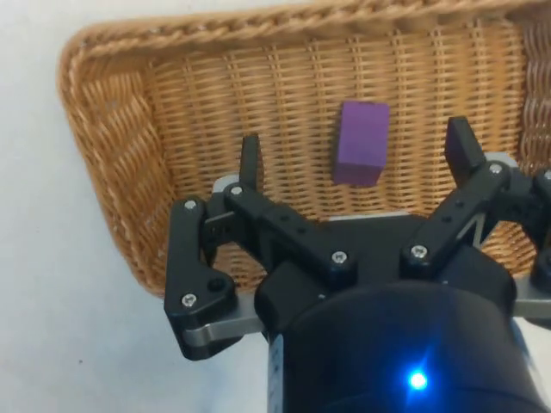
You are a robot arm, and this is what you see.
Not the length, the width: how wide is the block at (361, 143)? 3.2 centimeters
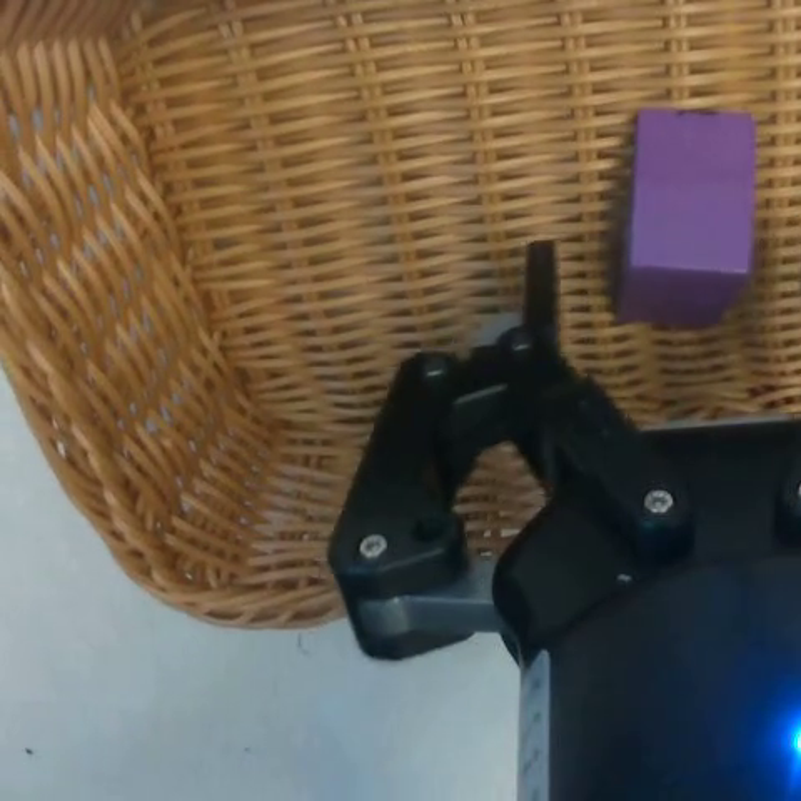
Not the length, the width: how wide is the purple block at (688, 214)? 3.2 centimeters
